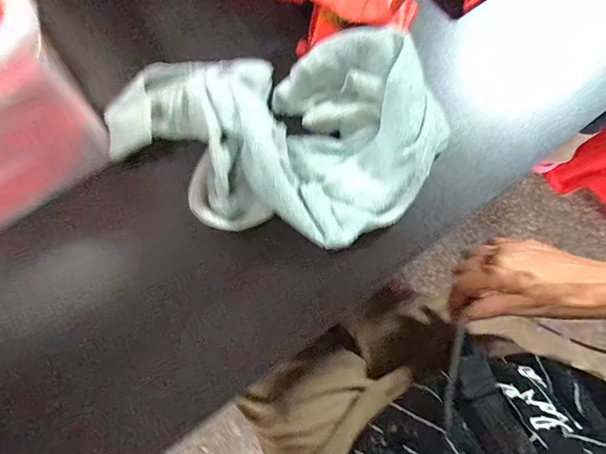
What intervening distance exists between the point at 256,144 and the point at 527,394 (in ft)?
0.923

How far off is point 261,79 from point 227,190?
3.67 inches

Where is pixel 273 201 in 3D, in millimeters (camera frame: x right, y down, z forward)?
(-20, -17, 264)

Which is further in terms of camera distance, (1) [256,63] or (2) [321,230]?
(1) [256,63]

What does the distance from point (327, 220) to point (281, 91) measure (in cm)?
10.1

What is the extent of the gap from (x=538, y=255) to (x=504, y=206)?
770mm

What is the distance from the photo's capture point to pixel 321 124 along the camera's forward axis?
0.287 metres

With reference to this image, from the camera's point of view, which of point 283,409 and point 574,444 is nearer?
point 574,444

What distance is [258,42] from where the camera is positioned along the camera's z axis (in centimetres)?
37.0

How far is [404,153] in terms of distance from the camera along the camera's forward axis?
258mm

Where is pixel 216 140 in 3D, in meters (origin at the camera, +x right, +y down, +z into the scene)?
(-0.057, -0.057, 0.264)

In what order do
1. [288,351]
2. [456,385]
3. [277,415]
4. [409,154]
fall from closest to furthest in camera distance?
[409,154], [456,385], [277,415], [288,351]

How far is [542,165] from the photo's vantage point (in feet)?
3.381

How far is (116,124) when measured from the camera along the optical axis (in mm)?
278

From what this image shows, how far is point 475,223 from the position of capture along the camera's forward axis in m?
1.043

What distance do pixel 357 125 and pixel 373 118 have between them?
0.49 inches

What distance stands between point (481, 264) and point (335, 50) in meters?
0.223

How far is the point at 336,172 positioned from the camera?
0.926ft

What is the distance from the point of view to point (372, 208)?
27.1 cm

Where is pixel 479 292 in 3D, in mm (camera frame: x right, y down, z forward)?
(153, 57, 346)

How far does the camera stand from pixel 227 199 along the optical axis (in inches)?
10.82

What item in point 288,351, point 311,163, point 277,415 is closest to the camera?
point 311,163

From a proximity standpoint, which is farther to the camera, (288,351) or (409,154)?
(288,351)
